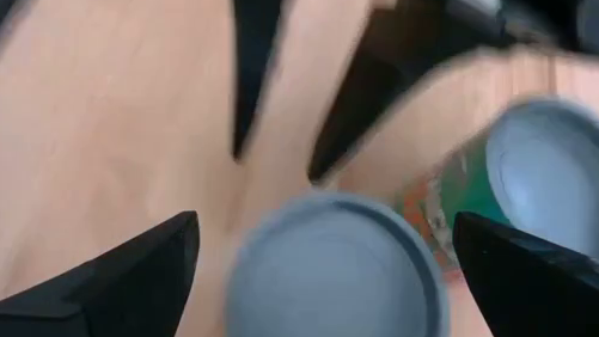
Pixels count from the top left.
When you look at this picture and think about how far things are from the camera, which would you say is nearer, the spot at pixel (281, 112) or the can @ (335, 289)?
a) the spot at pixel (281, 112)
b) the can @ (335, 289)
b) the can @ (335, 289)

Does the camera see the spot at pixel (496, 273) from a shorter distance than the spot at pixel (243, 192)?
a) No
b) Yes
b) Yes

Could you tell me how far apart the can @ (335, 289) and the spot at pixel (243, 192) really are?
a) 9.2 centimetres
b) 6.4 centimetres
a) 9.2 centimetres

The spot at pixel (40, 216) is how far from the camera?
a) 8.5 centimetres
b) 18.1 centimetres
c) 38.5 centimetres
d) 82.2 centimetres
b) 18.1 centimetres

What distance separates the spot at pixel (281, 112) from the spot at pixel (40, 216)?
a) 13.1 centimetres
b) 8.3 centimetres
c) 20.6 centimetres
a) 13.1 centimetres

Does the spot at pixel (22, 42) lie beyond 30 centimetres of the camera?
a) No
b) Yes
a) No

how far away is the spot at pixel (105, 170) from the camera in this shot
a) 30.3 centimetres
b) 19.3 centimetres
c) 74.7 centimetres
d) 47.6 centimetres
b) 19.3 centimetres

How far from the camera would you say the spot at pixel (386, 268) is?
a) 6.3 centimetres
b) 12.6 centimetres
b) 12.6 centimetres

